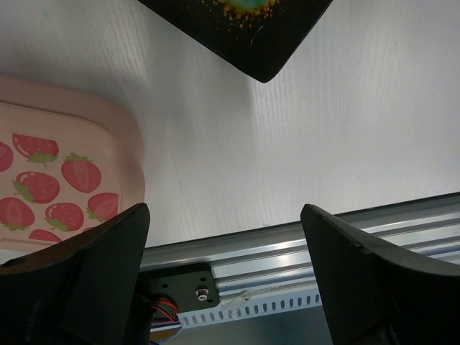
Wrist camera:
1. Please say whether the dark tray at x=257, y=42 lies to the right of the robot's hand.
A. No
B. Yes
B
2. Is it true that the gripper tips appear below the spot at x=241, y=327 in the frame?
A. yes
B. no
B
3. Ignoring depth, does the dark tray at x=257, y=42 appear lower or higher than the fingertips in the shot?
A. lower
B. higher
B
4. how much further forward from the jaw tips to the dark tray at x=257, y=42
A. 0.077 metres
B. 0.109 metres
A
